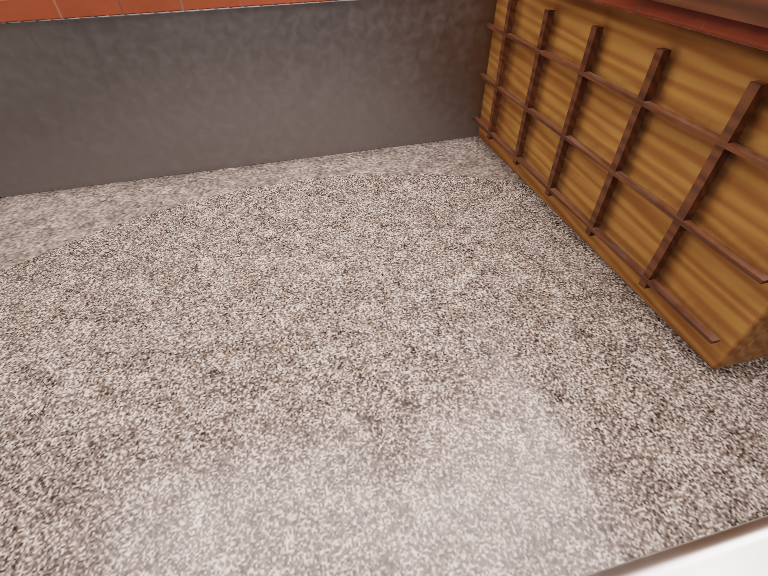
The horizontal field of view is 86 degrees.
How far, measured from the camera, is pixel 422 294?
1609 mm

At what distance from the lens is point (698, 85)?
1203mm

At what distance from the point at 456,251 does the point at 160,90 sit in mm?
1681

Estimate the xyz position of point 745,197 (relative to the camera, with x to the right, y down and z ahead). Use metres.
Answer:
(0.999, -0.250, 1.133)

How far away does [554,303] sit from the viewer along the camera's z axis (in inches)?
61.39

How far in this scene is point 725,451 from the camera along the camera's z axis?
1136 millimetres

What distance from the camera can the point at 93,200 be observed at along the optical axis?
2172 millimetres

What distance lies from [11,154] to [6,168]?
0.302 feet

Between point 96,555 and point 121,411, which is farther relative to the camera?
point 121,411

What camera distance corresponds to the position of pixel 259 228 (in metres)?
1.956

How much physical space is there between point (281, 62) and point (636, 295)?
198.2cm

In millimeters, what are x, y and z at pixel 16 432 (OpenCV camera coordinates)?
(-1092, 429, 1218)

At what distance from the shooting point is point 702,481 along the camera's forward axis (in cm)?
107.9

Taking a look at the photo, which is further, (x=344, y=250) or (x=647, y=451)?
(x=344, y=250)

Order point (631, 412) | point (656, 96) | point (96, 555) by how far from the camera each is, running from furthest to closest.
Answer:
point (656, 96) > point (631, 412) > point (96, 555)

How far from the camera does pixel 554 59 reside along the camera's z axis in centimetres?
171.7

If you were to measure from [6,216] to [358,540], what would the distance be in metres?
2.354

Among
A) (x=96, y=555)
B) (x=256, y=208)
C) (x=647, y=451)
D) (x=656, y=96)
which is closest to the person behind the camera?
(x=96, y=555)

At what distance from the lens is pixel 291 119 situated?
7.552 ft

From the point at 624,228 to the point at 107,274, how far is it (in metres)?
2.109

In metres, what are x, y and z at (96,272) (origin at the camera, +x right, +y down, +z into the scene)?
(-1.223, -0.066, 1.744)

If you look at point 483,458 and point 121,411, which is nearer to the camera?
point 483,458

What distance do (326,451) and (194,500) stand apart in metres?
0.356
